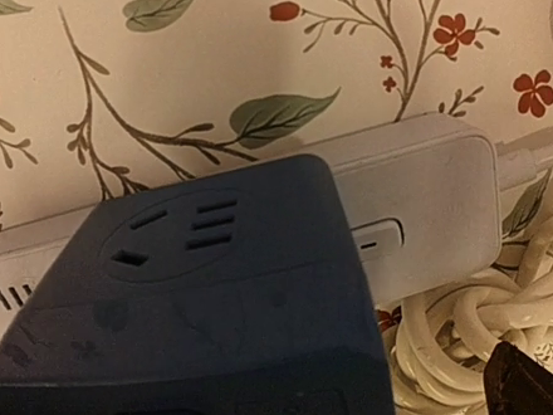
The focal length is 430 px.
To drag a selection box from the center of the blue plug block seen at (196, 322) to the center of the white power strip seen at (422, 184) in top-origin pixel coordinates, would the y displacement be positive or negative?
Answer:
Negative
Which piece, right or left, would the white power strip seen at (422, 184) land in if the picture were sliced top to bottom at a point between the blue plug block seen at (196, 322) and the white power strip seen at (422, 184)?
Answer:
Right
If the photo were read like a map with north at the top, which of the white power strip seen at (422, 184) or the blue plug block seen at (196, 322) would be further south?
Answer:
The blue plug block
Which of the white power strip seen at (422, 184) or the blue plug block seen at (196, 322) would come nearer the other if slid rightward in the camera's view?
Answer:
The blue plug block
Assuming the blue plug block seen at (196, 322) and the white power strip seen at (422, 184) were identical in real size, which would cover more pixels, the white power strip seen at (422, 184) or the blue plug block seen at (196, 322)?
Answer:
The blue plug block
